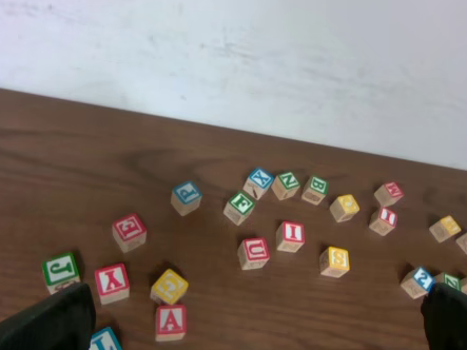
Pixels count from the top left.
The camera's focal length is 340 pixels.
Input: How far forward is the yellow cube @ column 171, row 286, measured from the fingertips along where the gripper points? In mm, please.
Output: Approx. 221 mm.
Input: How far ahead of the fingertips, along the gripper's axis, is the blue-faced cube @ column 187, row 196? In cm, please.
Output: Approx. 32.8 cm.
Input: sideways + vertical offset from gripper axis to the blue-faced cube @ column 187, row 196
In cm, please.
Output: 9.2 cm left, 14.5 cm down.
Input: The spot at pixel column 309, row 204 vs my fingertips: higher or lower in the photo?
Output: Higher.
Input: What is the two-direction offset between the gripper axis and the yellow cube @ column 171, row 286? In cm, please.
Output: 9.5 cm left, 20.1 cm down.
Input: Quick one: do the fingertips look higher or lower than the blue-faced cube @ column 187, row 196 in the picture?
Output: Lower.
